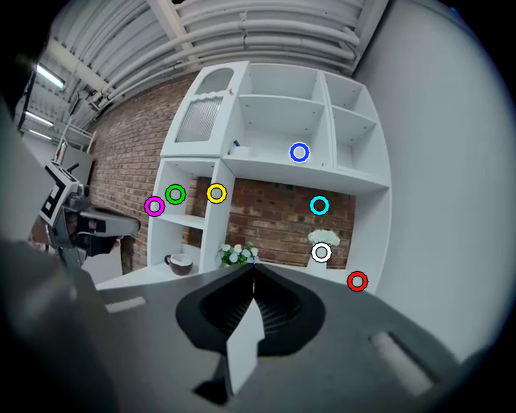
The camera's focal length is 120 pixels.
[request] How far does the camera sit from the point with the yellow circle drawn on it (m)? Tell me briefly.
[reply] Roughly 0.426 m.
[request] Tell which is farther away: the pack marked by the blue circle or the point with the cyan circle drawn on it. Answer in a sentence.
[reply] The point with the cyan circle drawn on it, it's more distant.
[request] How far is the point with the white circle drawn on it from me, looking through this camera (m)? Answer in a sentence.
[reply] The point with the white circle drawn on it sits about 0.465 m away.
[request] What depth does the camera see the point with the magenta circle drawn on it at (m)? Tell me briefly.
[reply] Roughly 0.418 m from the viewpoint.
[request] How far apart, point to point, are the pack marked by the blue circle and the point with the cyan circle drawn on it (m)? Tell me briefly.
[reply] roughly 0.414 m
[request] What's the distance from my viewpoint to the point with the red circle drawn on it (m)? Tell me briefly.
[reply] Estimated at 0.439 m.
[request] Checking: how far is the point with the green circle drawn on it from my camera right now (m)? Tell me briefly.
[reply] About 0.541 m.
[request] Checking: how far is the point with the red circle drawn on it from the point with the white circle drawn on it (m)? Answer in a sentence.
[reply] I get 0.280 m.
